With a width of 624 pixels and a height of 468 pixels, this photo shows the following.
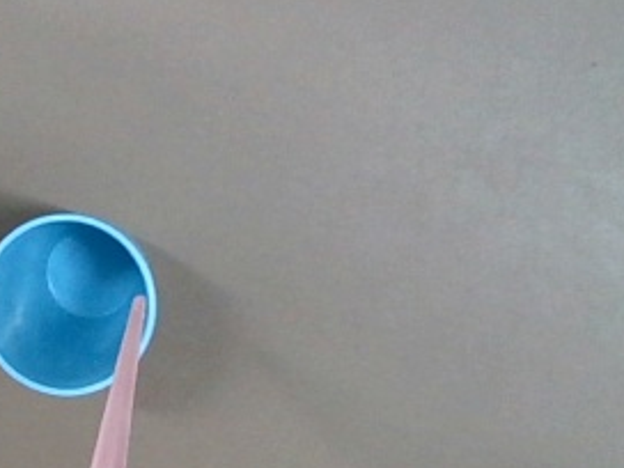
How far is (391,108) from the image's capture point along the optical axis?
48.5 centimetres

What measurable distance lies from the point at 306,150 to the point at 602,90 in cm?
15.9

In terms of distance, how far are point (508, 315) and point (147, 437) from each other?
20.6 cm

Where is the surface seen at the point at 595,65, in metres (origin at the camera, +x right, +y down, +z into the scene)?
(0.146, -0.089, 0.497)

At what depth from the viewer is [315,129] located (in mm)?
480

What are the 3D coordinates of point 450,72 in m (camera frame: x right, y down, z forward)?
(0.071, -0.086, 0.487)

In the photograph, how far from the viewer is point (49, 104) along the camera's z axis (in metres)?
0.460

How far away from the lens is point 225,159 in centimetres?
47.5

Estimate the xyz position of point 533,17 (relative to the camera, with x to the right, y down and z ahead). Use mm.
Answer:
(114, -115, 490)

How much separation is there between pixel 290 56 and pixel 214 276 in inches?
4.90

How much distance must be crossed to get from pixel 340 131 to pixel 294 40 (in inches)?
2.15

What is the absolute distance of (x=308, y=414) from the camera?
495 mm

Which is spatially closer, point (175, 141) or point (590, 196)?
point (175, 141)

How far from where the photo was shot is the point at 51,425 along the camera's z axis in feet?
1.562

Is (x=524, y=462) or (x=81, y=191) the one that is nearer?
(x=81, y=191)

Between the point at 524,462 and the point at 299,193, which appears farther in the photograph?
the point at 524,462

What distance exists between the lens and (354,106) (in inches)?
18.98

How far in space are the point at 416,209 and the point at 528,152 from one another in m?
0.066

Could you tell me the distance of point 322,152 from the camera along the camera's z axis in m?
0.482

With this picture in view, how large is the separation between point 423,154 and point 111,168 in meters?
0.167

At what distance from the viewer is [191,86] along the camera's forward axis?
18.47 inches
